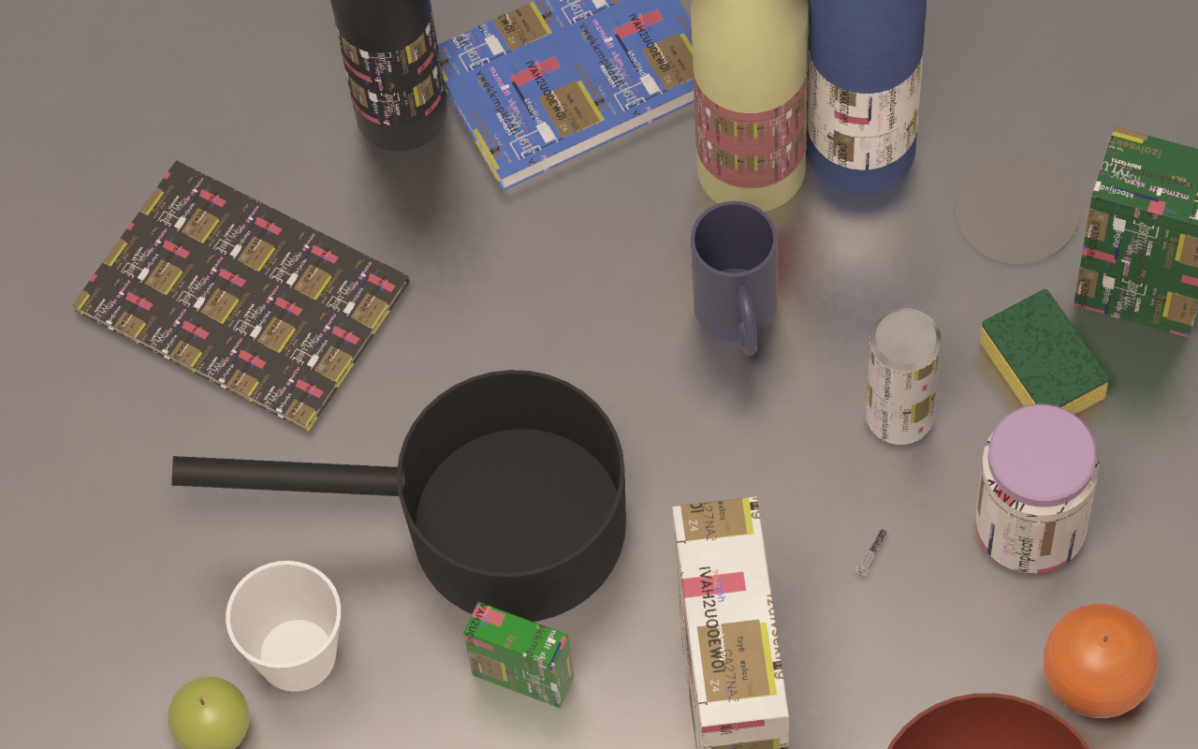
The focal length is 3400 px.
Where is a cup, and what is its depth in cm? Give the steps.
Position in the image: (286, 624)
Opposite edges: (246, 576), (332, 666)
Span in the image = sqrt((332 - 246)^2 + (666 - 576)^2) = 124 px
Actual span ≈ 9.3 cm
Depth = focal length * actual span / span in the image = 3400 * 9.3 / 124 = 255.0 cm
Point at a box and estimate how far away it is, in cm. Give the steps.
Position in the image: (729, 627)
Opposite edges: (680, 634), (774, 621)
Span in the image = sqrt((774 - 680)^2 + (634 - 621)^2) = 95 px
Actual span ≈ 6.7 cm
Depth = focal length * actual span / span in the image = 3400 * 6.7 / 95 = 239.8 cm
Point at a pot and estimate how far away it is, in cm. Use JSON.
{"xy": [485, 491], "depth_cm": 262.2}
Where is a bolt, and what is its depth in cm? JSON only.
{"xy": [870, 553], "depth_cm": 258.0}
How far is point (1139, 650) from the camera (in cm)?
246.7
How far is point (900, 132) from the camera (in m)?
2.662
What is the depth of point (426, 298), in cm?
270.6
